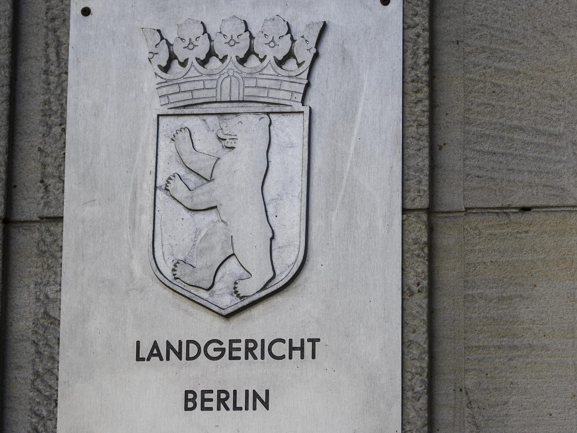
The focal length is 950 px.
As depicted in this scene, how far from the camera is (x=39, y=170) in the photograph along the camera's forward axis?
343cm

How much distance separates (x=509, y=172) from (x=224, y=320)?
1104 millimetres

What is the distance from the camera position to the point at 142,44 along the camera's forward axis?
3471mm

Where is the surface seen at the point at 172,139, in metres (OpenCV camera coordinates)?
(-0.41, -0.27, 3.35)

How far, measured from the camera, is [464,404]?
10.5ft

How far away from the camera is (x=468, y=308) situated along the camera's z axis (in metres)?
3.25

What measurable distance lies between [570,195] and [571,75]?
427 mm

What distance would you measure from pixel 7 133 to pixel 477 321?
1790mm

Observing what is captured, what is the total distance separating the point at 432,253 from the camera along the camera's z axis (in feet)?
10.8

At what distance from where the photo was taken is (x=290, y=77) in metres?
3.36

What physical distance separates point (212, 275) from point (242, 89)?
67 cm

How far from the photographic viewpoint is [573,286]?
322cm

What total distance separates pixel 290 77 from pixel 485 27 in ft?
2.38

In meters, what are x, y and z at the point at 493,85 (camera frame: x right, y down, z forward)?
(0.72, -0.46, 3.39)

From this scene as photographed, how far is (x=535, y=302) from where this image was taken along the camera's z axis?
323 cm

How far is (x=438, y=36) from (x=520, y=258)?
85 cm

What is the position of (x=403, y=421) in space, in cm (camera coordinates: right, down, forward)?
(38, 67, 315)

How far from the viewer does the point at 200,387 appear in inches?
126
